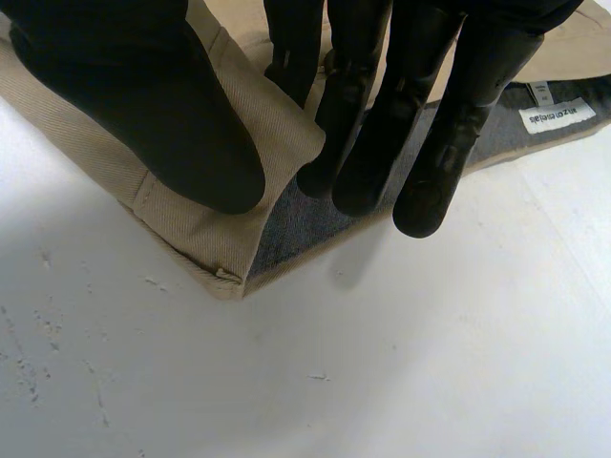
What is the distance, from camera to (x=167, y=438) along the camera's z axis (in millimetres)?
113

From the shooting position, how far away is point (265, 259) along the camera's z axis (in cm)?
14.2

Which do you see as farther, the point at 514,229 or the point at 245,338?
the point at 514,229

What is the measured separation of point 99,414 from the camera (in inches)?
4.32

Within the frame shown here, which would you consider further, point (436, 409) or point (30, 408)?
point (436, 409)

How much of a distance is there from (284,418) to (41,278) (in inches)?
3.54

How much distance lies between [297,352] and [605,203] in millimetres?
226

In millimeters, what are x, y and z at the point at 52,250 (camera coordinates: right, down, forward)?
(-79, 8, 118)

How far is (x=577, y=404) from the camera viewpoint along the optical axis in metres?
0.176

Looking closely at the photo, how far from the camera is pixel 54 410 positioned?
4.20 inches

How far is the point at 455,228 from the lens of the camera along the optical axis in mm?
180

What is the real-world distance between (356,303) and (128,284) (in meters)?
0.083

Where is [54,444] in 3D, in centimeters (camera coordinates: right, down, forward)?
(-6.9, 6.1, 10.5)

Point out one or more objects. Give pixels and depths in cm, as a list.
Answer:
- white label (557, 114): 24.3 cm

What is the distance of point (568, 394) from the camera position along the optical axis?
176 millimetres

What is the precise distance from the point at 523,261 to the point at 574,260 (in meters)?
0.040

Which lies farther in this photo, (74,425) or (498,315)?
(498,315)

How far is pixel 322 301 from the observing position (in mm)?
144
